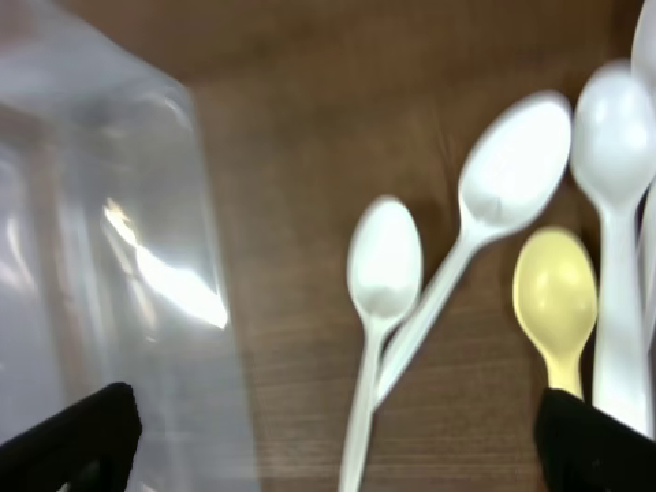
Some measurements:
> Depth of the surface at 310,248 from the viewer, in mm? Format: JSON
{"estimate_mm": 231}
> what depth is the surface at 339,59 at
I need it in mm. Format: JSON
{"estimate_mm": 223}
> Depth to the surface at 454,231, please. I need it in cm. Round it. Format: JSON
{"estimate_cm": 21}
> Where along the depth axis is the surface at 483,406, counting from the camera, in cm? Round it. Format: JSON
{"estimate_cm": 21}
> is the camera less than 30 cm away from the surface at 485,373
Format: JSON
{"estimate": true}
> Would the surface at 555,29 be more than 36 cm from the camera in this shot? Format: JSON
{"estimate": false}
